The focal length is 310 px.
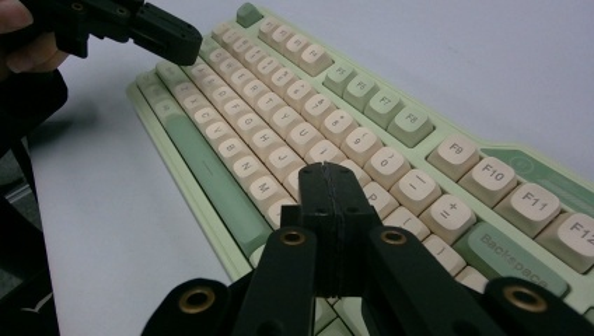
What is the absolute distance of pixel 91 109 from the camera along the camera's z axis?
11.06 inches

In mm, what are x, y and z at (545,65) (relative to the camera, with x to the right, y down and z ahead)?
(179, -74, 217)

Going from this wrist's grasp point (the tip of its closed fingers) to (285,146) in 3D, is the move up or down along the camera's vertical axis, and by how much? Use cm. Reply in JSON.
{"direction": "up", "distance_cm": 1.9}

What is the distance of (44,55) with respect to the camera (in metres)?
0.21

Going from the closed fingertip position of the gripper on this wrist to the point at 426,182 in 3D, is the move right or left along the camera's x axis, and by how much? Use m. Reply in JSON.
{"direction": "right", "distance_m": 0.052}

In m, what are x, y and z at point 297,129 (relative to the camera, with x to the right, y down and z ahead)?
(0.001, -0.023, 0.181)

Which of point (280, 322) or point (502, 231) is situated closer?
point (280, 322)

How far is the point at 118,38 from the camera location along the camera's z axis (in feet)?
0.62

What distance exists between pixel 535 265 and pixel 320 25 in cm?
26.0

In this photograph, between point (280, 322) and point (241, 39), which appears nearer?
point (280, 322)

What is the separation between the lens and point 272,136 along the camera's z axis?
0.18m

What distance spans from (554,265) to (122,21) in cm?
24.8

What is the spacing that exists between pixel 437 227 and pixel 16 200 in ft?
4.58

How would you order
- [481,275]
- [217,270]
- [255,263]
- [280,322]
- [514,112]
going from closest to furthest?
[280,322], [481,275], [255,263], [217,270], [514,112]

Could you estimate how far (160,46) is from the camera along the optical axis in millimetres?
194

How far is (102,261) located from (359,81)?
193 mm

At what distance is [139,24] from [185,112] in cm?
6.2

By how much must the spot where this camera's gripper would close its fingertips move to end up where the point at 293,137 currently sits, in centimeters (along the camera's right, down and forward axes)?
(-1.1, -2.4, 6.6)

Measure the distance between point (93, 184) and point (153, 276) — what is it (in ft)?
0.33

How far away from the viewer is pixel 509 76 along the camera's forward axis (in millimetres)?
216

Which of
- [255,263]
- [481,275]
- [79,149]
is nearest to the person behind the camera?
[481,275]

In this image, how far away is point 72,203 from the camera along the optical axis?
220mm

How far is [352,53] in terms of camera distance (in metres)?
0.26

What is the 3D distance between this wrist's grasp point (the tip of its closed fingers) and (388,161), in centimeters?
5.6

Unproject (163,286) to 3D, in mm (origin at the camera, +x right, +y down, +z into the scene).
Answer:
(-76, 67, 172)

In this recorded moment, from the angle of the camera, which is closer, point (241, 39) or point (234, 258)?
point (234, 258)

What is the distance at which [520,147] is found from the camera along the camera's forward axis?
149mm
